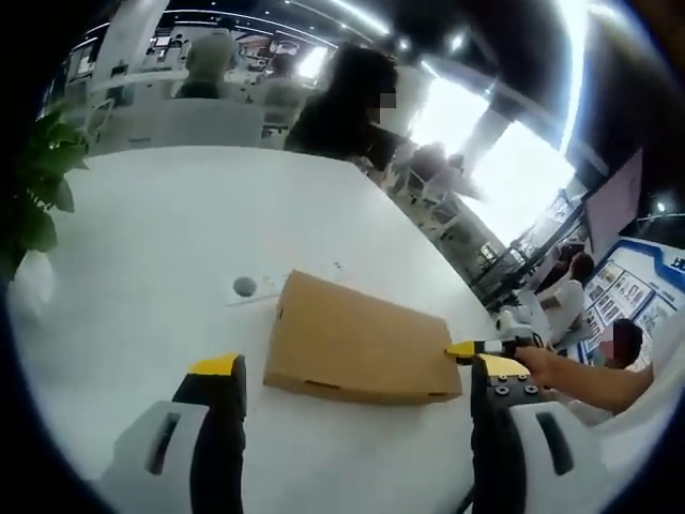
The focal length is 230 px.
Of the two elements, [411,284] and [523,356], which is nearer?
[523,356]

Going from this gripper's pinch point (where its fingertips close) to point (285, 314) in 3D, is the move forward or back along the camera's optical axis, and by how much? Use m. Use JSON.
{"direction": "forward", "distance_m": 0.139}

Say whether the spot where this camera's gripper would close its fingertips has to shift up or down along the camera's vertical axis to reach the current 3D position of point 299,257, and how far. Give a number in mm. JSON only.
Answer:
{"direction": "up", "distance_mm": 56}

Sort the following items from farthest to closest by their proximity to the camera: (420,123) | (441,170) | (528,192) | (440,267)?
(528,192) → (441,170) → (420,123) → (440,267)

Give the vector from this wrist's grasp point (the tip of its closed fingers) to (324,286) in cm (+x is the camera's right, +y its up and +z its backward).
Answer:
(-3.9, 1.3, -19.9)

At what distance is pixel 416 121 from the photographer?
78.57 inches

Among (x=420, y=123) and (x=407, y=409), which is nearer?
(x=407, y=409)

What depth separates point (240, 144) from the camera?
696 millimetres

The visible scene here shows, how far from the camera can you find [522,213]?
10.582 ft

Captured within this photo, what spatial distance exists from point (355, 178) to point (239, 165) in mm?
498

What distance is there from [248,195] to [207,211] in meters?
0.13

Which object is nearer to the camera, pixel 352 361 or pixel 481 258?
pixel 352 361

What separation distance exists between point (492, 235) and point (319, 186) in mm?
1849

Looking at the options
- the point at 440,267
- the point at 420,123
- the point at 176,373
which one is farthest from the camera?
the point at 420,123

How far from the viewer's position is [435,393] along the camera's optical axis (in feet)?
0.91

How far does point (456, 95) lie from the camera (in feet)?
10.68

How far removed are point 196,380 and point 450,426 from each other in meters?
0.47

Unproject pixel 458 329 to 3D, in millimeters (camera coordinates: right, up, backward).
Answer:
(290, -191, -561)

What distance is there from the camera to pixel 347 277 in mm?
492

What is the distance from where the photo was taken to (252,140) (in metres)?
0.72

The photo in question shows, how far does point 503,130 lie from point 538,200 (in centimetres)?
159.0

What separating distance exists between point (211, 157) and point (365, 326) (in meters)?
0.66

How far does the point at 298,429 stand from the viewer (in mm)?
239

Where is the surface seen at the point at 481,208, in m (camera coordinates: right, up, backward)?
(1.567, 0.641, -2.433)

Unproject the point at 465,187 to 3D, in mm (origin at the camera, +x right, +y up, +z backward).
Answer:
(1478, 963, -2655)

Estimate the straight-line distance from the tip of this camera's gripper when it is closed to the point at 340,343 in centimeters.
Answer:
15.8

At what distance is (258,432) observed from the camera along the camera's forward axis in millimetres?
212
